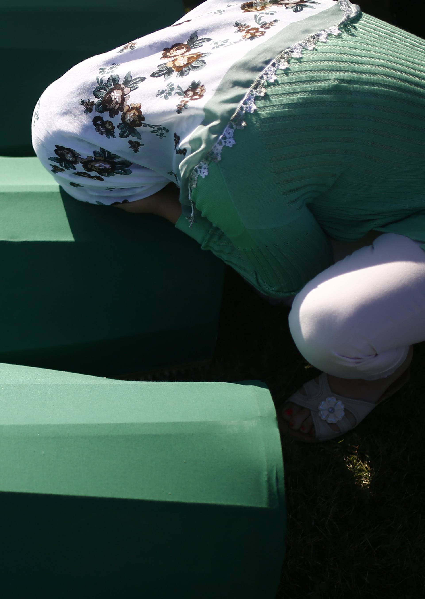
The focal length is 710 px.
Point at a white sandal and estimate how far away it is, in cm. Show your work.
Location: (332, 408)
Edges: (279, 423), (409, 378)
Size in pixels = √((409 - 279)² + (423 - 378)²) = 138 px
Physical size ≈ 22.0 cm
Depth = focal length · physical size / size in pixels = 710 · 22.0 / 138 = 113.2 cm
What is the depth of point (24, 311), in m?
1.045
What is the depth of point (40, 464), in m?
0.765
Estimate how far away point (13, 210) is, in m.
1.074
